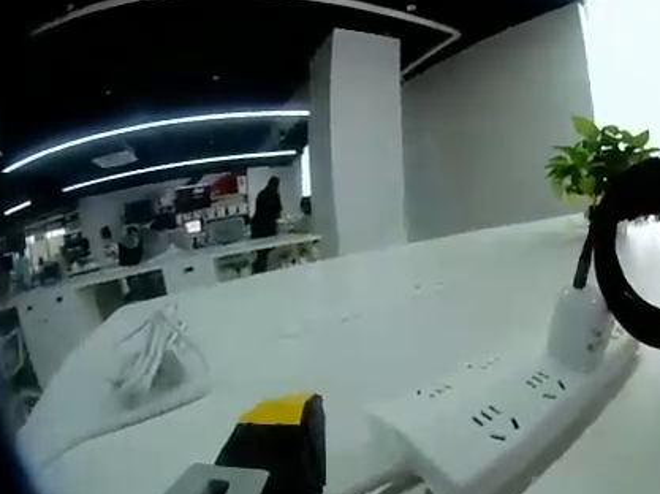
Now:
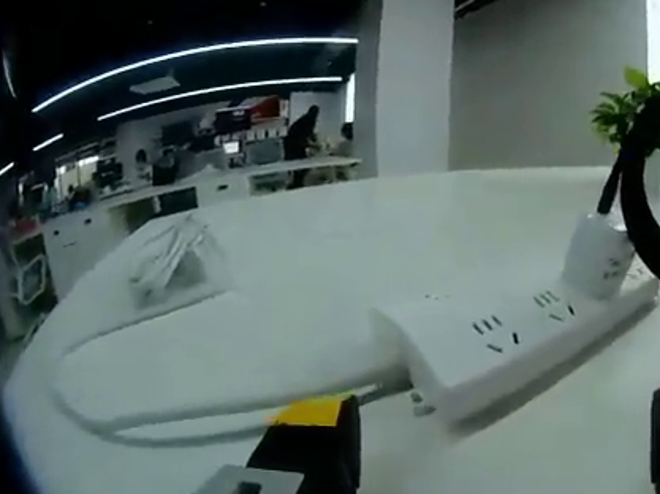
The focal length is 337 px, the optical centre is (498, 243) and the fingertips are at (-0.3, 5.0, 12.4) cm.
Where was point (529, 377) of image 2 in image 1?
[532, 457]
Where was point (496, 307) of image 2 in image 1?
[491, 397]
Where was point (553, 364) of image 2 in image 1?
[551, 440]
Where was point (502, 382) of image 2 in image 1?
[508, 467]
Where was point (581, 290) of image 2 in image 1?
[568, 364]
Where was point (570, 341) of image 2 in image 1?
[564, 414]
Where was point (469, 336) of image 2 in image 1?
[471, 430]
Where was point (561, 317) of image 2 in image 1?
[553, 394]
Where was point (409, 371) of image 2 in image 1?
[416, 470]
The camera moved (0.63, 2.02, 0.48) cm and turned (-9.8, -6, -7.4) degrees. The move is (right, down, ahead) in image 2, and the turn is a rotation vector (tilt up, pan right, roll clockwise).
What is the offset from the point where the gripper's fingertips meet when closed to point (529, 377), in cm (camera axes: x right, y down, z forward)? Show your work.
In image 1: (532, 457)
Lens distortion: too large to triangulate
Depth by eye ~ 16.5 cm
Right of the camera ~ 1.6 cm
Down from the camera ~ 7.0 cm
From the fingertips = (right, down, depth) - fingertips = (1.6, 7.0, 16.5) - (-0.3, 5.0, 12.4) = (1.9, 2.0, 4.1) cm
Would the fingertips close on that exact spot? no
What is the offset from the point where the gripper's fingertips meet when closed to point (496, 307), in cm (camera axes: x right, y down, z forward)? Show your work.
In image 1: (491, 397)
Lens distortion: too large to triangulate
Depth by eye ~ 18.9 cm
Right of the camera = (x - centre x) * depth / focal length = (496 - 498) * 18.9 / 337 = -0.1 cm
Down from the camera = (y - centre y) * depth / focal length = (307 - 243) * 18.9 / 337 = 3.6 cm
From the fingertips = (right, down, depth) - fingertips = (-0.1, 3.6, 18.9) - (-0.3, 5.0, 12.4) = (0.2, -1.4, 6.5) cm
Would the fingertips close on that exact spot? no
